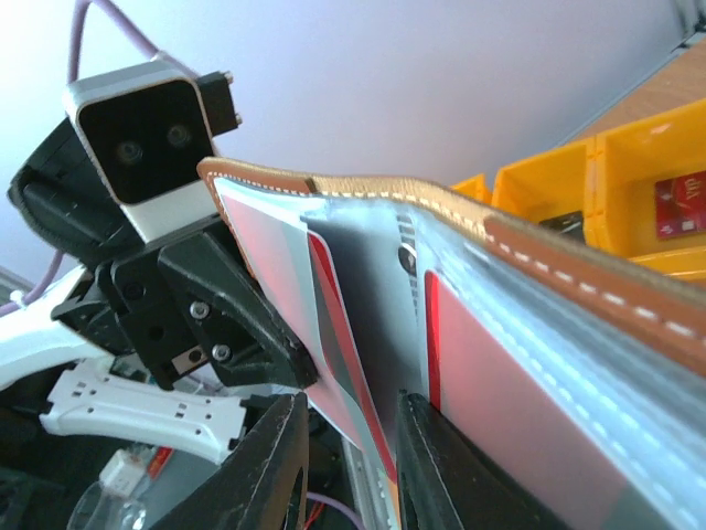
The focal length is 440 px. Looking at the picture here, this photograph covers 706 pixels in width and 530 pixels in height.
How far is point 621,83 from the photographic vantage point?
0.668m

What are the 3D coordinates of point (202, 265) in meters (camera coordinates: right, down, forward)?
(-0.053, 0.001, 0.157)

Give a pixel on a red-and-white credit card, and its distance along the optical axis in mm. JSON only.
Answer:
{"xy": [344, 331], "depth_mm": 106}

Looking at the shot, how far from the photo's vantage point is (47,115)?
554mm

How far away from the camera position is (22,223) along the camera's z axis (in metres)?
0.626

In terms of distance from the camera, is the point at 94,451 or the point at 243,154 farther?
the point at 94,451

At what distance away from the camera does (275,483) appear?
0.206 feet

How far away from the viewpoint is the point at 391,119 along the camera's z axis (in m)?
0.636

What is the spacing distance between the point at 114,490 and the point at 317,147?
718 mm

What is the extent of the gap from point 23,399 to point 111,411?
0.078 metres

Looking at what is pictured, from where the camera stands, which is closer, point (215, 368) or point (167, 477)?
point (215, 368)

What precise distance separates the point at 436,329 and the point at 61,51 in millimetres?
631

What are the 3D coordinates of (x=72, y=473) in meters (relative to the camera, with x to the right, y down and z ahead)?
(-1.988, 1.512, 3.070)

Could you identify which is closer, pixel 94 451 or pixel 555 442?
pixel 555 442

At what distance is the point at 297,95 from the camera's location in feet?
1.948

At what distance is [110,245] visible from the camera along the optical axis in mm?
240

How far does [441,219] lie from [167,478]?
34.91 inches

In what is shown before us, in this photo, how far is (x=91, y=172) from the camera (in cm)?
22.3
